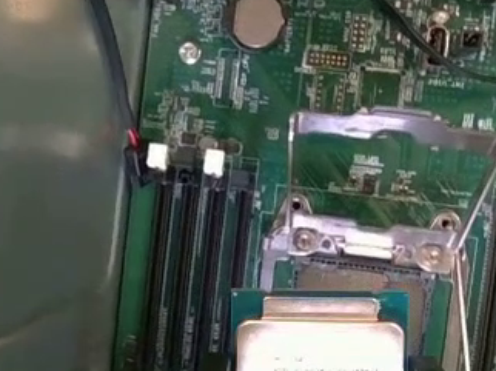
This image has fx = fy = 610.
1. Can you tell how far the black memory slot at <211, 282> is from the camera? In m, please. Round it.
0.23 m
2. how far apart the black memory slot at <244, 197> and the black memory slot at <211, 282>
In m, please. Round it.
0.03 m
